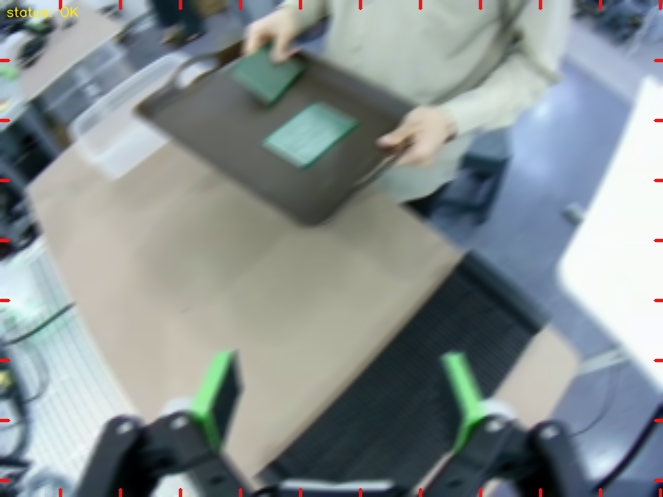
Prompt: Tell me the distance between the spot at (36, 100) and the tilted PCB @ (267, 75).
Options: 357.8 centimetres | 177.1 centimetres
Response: 177.1 centimetres

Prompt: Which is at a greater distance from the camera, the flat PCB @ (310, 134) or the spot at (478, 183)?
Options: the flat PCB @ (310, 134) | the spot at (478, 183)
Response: the spot at (478, 183)

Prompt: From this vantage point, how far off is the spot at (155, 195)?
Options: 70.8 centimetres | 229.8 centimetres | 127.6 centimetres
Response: 70.8 centimetres

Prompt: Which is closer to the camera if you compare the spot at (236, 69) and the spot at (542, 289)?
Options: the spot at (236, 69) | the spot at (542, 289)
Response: the spot at (236, 69)

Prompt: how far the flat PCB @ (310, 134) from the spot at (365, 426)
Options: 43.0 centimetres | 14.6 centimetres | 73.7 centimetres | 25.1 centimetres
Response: 43.0 centimetres

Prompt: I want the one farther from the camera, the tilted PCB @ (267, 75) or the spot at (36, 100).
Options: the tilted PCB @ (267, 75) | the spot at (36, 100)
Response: the spot at (36, 100)

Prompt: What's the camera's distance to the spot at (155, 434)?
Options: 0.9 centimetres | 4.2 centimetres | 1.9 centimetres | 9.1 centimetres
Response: 9.1 centimetres

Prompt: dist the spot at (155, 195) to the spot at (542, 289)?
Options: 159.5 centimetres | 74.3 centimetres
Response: 159.5 centimetres

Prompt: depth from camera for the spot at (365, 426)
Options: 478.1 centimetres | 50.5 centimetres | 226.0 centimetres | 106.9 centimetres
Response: 50.5 centimetres

